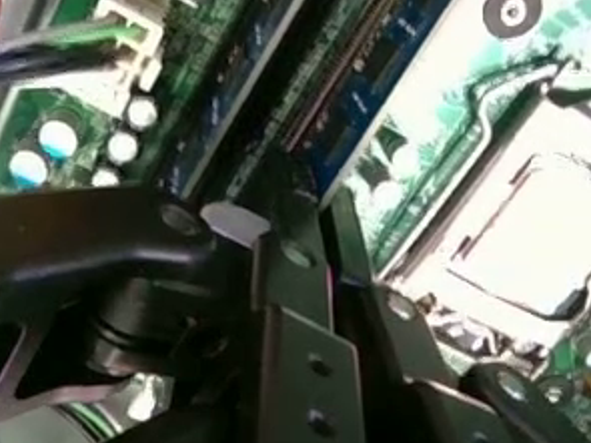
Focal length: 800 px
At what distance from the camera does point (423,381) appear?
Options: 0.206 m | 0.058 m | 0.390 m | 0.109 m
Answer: 0.109 m
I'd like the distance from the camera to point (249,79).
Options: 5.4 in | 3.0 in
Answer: 5.4 in
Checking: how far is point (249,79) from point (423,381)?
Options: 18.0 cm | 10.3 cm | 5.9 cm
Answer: 5.9 cm
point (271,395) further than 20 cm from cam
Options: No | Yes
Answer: No
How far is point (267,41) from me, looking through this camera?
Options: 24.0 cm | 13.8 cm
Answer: 13.8 cm
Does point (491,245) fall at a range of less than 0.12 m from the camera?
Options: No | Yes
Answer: No
